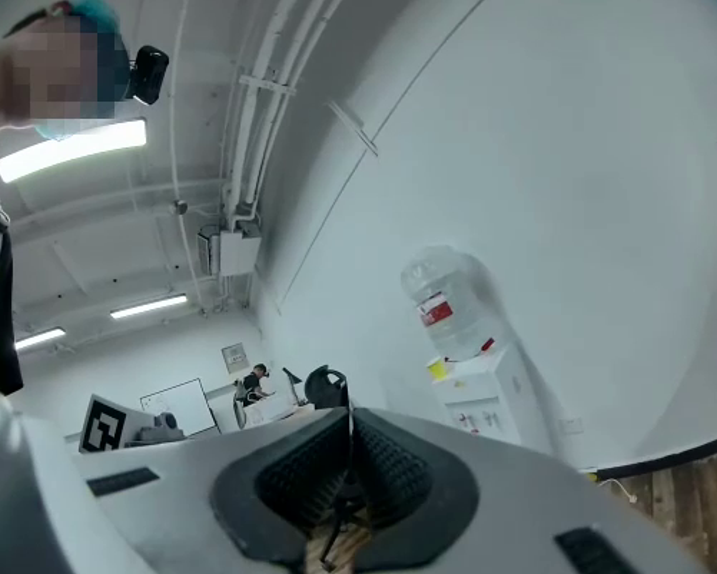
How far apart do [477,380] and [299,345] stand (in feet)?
7.838

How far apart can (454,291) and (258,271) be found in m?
3.196

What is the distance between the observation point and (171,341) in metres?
3.216

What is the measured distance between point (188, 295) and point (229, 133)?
2861mm

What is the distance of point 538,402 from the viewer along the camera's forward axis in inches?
28.06

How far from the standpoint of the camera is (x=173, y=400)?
2651 millimetres

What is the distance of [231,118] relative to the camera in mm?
1478

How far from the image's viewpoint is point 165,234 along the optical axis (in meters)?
2.264

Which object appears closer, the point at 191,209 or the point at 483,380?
the point at 483,380

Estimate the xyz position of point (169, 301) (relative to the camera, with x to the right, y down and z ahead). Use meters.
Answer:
(-2.742, 0.175, 2.544)

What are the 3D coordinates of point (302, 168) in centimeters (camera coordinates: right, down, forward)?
(-50.9, -110.1, 184.0)

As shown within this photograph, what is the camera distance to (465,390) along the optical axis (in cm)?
70.2

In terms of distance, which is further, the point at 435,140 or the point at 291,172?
the point at 291,172

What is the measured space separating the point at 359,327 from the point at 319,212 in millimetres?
998

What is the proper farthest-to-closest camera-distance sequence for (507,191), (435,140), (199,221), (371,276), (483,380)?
1. (199,221)
2. (371,276)
3. (435,140)
4. (507,191)
5. (483,380)

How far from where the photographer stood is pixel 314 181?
5.692ft

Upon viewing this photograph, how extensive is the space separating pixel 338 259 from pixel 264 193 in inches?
70.14

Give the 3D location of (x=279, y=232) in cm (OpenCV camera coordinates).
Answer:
(-94.2, -66.0, 248.5)

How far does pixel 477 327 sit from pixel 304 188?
181.7 centimetres

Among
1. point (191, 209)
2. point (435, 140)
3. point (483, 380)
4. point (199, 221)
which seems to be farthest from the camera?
point (199, 221)

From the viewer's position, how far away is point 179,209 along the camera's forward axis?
1.552m

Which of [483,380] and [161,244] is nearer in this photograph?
[483,380]

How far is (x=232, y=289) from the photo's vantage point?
375.2cm
